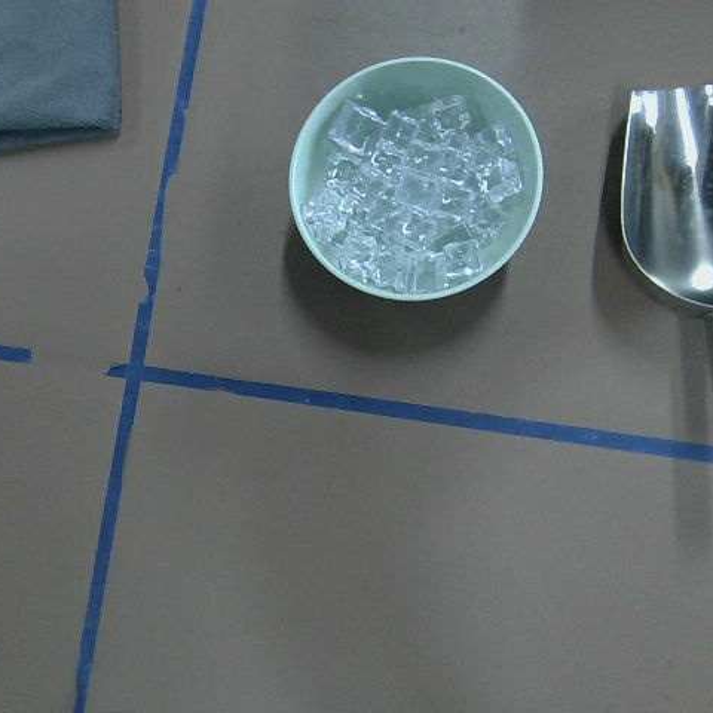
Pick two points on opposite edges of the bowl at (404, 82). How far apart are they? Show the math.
Actual size: about 13.5 cm
Opposite edges: (290, 178), (542, 178)
Size in pixels = 542 - 290 = 252 px
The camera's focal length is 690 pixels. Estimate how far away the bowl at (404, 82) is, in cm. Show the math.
Distance from the camera = focal length * actual size / size in pixels = 690 * 13.5 / 252 = 37.0 cm
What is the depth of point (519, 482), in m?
0.404
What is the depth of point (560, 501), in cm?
40.0
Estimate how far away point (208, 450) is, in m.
0.430
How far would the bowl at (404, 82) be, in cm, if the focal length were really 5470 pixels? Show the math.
Distance from the camera = focal length * actual size / size in pixels = 5470 * 13.5 / 252 = 293.0 cm
